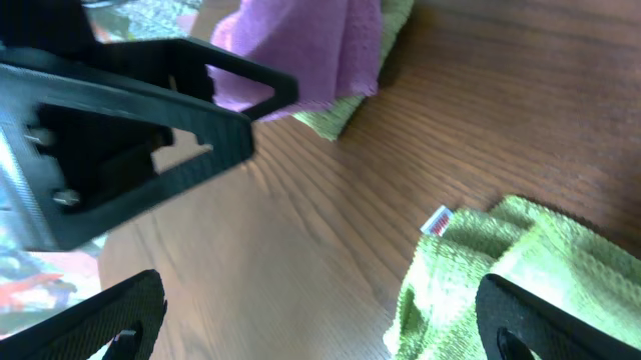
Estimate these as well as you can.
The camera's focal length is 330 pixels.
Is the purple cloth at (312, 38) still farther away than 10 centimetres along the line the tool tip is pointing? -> yes
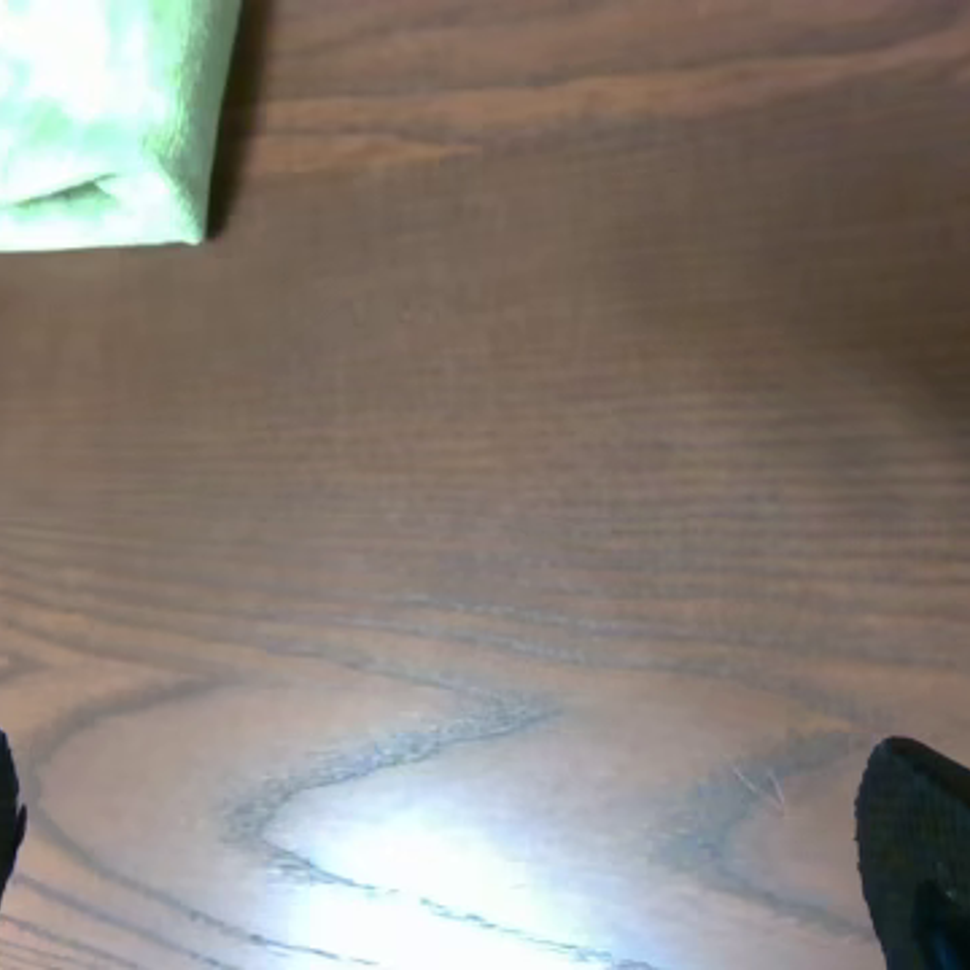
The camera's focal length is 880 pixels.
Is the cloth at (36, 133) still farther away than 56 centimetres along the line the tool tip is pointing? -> no
